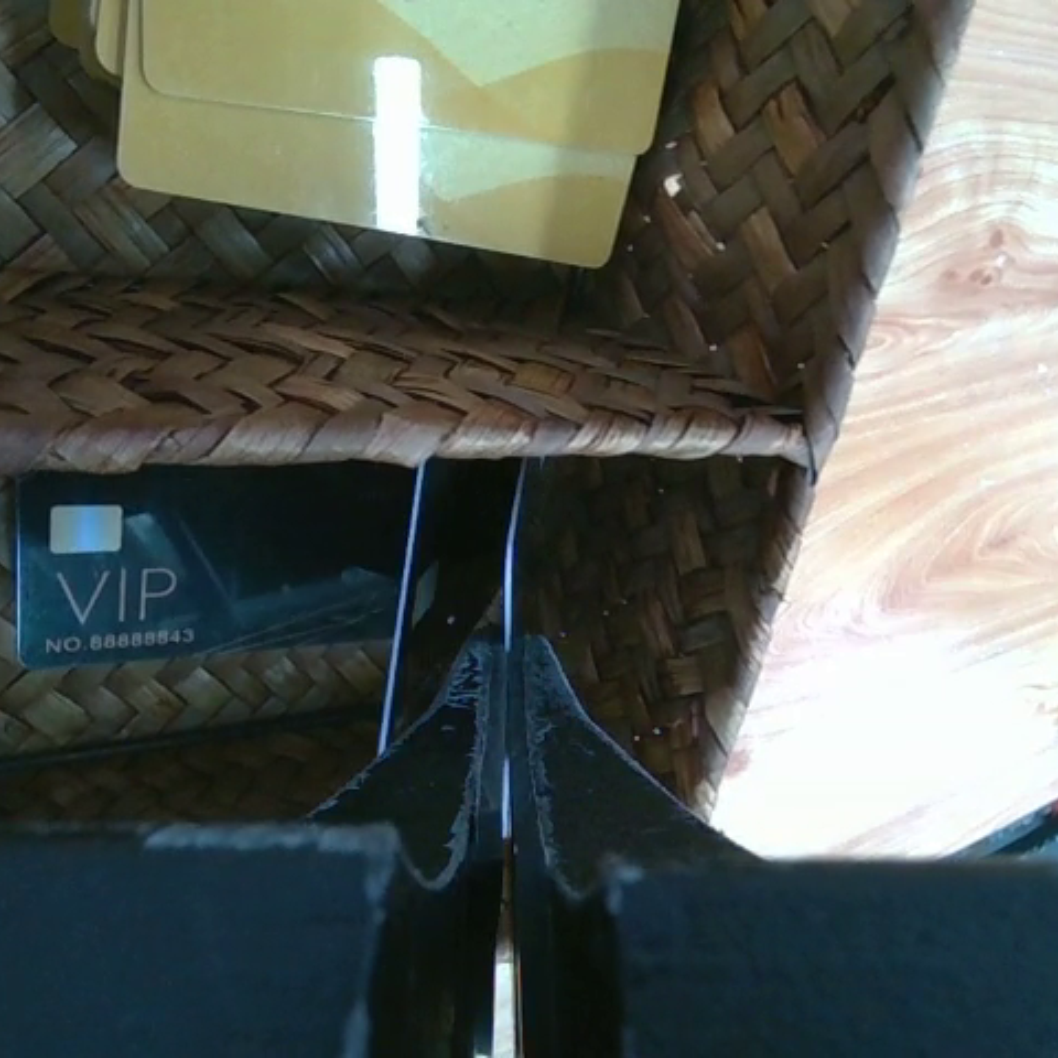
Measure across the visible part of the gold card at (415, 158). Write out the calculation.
Real size ≈ 8.3 cm
Endpoints: (125, 86), (621, 210)
Size in the image = √((621 - 125)² + (210 - 86)²) = 511 px
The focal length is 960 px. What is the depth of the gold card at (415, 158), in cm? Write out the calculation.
Depth = focal length × real size / size in the image = 960 × 8.3 / 511 = 15.6 cm
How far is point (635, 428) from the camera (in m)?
0.13
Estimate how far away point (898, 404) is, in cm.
27.6
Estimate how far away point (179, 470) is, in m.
0.16
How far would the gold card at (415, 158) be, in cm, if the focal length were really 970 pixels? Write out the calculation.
Depth = focal length × real size / size in the image = 970 × 8.3 / 511 = 15.8 cm
